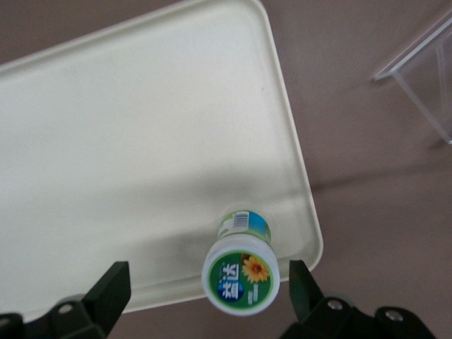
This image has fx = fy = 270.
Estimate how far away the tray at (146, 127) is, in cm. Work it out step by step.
Actual size ≈ 28.0 cm
Edges: (107, 28), (167, 303)
Size in pixels = √((167 - 107)² + (303 - 28)²) = 281 px
Depth = focal length · actual size / size in pixels = 270 · 28.0 / 281 = 26.9 cm
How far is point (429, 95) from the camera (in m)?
0.237
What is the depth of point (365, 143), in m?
0.248
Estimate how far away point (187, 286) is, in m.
0.282
